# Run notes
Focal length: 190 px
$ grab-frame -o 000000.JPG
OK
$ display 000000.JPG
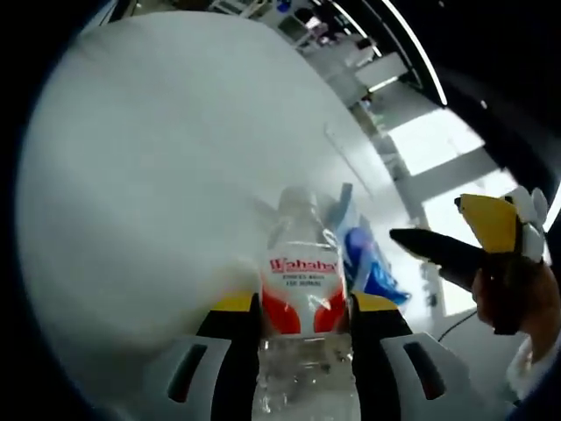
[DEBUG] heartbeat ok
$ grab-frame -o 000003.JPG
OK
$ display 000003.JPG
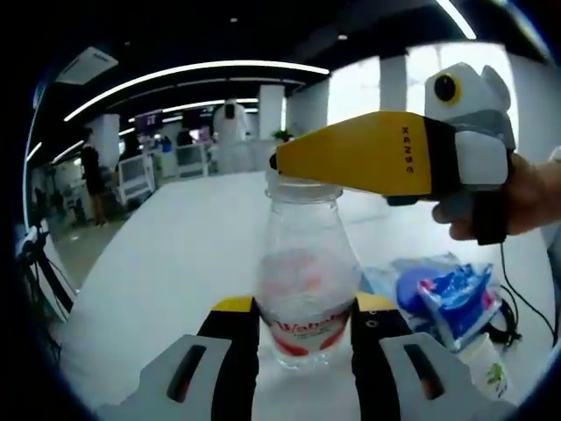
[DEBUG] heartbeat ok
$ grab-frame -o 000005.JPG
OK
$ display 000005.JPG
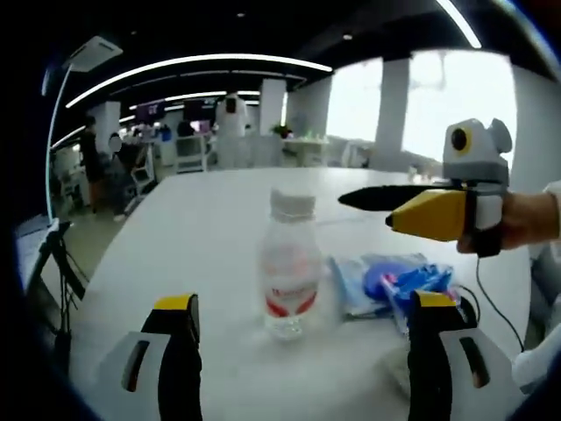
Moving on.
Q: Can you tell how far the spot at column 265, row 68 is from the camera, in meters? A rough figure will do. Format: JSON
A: {"answer_m": 3.70}
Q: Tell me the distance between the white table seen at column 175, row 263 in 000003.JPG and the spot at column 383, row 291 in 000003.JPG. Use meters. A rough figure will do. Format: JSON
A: {"answer_m": 0.32}
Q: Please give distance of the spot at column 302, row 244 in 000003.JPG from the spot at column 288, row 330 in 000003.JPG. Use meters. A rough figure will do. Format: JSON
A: {"answer_m": 0.05}
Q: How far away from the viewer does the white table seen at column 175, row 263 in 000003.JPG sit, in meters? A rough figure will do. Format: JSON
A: {"answer_m": 0.25}
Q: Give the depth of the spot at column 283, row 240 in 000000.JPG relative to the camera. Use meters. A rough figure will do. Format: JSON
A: {"answer_m": 0.12}
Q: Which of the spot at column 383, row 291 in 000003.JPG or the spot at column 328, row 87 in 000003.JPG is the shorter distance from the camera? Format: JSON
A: {"answer": "spot at column 383, row 291 in 000003.JPG"}
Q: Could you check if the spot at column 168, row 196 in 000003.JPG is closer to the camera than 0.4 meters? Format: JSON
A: {"answer": false}
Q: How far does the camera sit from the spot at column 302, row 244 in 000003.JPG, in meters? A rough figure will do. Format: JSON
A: {"answer_m": 0.08}
